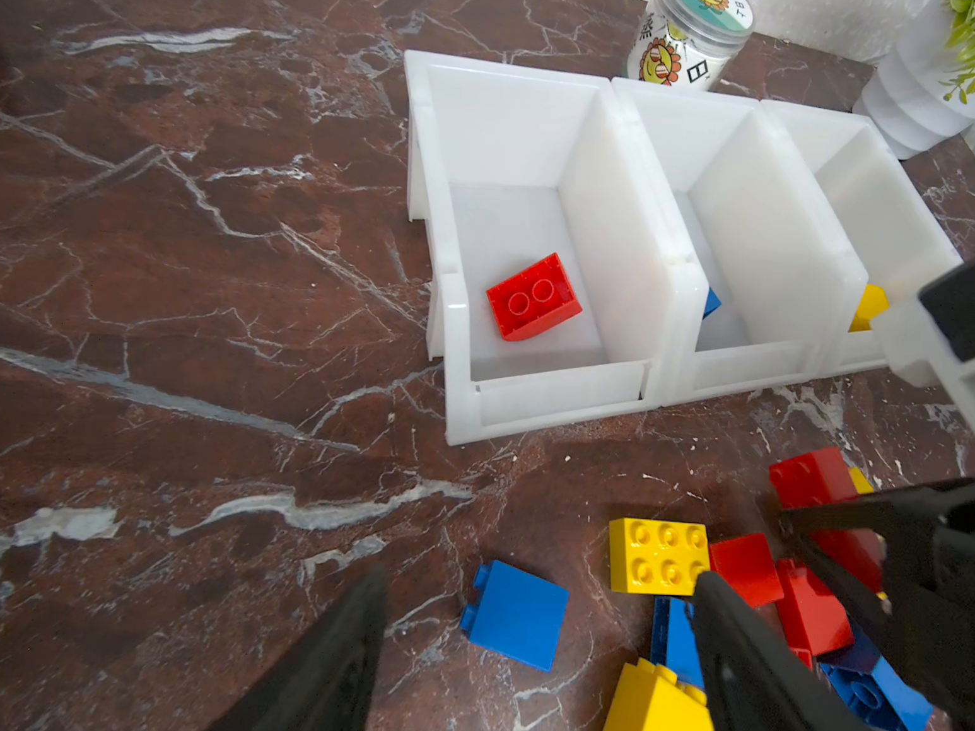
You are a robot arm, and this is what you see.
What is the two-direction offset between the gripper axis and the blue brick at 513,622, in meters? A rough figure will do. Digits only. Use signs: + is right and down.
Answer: -0.01, 0.10
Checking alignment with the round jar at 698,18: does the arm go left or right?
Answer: right
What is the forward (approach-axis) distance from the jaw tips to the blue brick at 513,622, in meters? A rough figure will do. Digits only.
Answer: 0.06
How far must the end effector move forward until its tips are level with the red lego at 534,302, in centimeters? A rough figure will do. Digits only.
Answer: 17
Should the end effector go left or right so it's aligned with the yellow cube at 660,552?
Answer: right
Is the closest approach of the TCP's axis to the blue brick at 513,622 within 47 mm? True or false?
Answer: False.
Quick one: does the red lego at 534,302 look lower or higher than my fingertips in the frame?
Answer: Higher.
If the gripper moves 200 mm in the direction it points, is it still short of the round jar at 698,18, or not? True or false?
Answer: True.
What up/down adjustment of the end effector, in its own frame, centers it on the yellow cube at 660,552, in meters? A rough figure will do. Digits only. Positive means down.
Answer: 0.09
